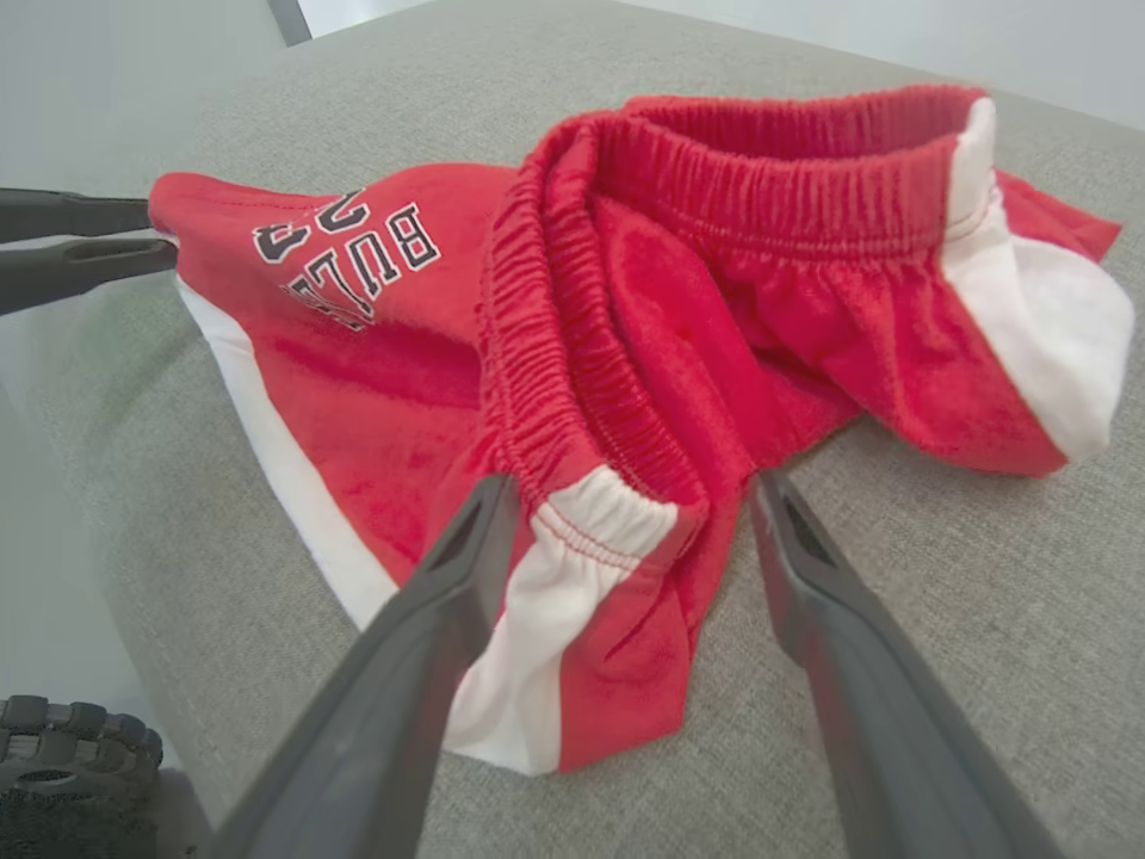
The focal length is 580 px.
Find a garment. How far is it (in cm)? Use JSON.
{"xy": [607, 320], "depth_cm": 12.4}
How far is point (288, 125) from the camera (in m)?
0.32
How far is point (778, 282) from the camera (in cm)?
12.4
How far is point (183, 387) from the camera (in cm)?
21.2
